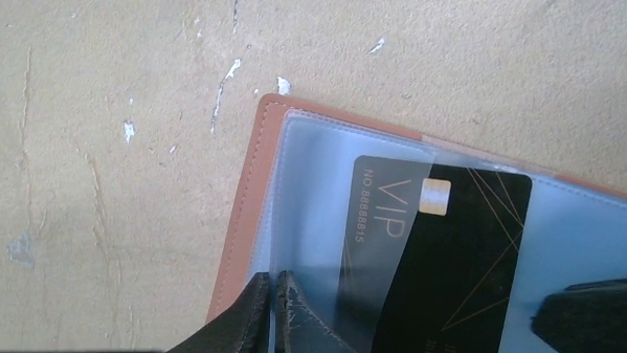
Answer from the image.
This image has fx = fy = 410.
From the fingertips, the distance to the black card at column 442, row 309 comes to 6 centimeters.
